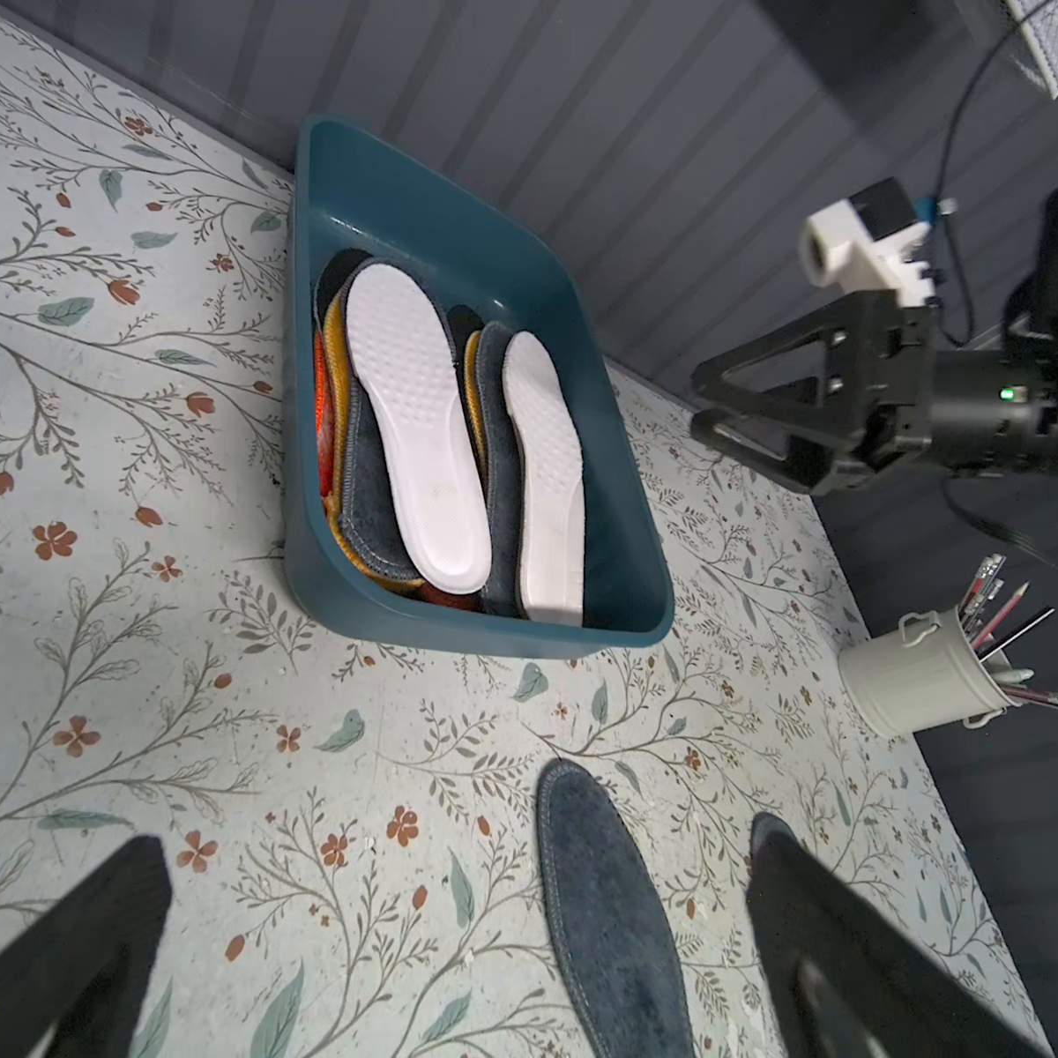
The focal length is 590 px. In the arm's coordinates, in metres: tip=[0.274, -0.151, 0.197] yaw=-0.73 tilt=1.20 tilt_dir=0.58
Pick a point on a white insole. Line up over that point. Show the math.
White insole: at (395, 332)
Where the gripper would land: (183, 945)
Gap right in the image ≈ 0.033 m
Gap up in the image ≈ 0.293 m
Image right, in the arm's axes = (cos(yaw), sin(yaw)) = (cos(-0.73), sin(-0.73)) = (0.745, -0.667)
Image up, in the arm's axes = (-sin(yaw), cos(yaw)) = (0.667, 0.745)
Move = gap right × image right + gap up × image up = 0.033 × (0.745, -0.667) + 0.293 × (0.667, 0.745) = (0.220, 0.196) m
Target = tip + move = (0.274, -0.151) + (0.220, 0.196) = (0.494, 0.045) m
Distance to move = √(0.220² + 0.196²) = 0.295 m
Lined up already (within 0.02 m)? 0.295 ≥ 0.02, so no
